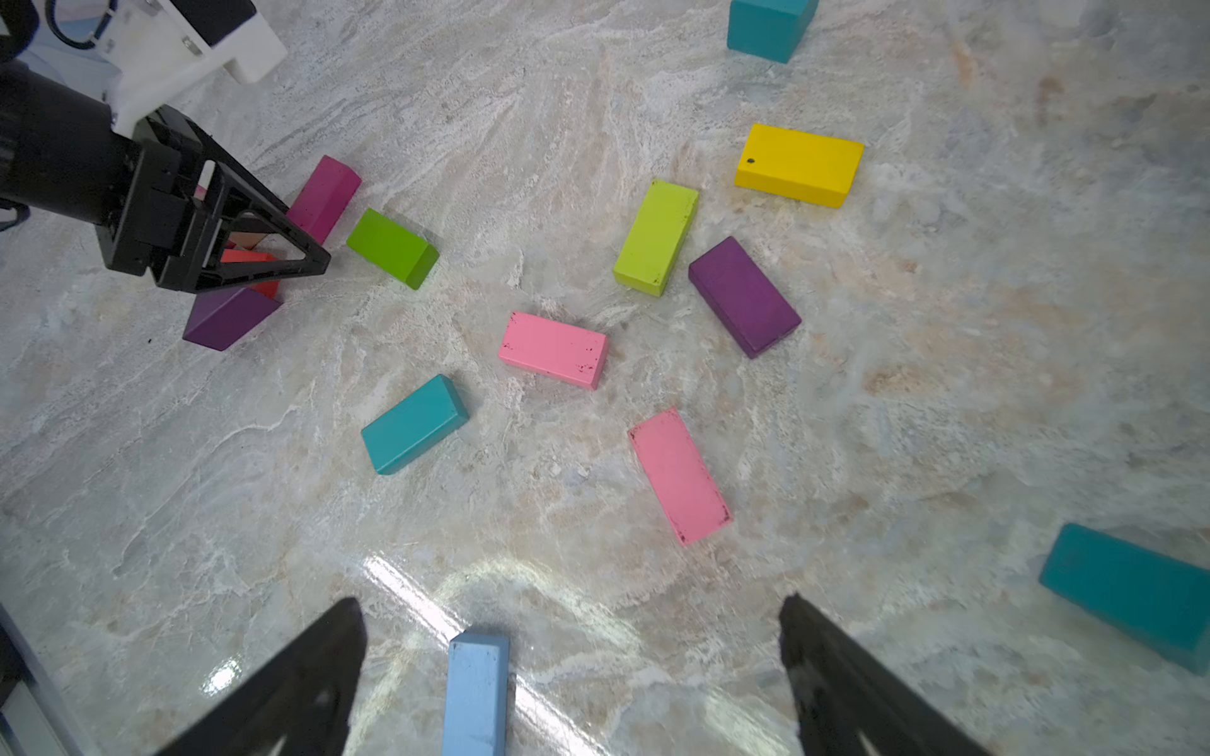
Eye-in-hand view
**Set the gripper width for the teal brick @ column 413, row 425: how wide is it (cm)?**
3.2

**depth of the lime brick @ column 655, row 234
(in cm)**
24.9

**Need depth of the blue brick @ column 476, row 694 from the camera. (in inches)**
8.4

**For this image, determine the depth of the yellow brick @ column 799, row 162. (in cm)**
23.9

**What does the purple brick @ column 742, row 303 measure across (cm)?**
3.3

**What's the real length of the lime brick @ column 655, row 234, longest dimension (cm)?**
6.4

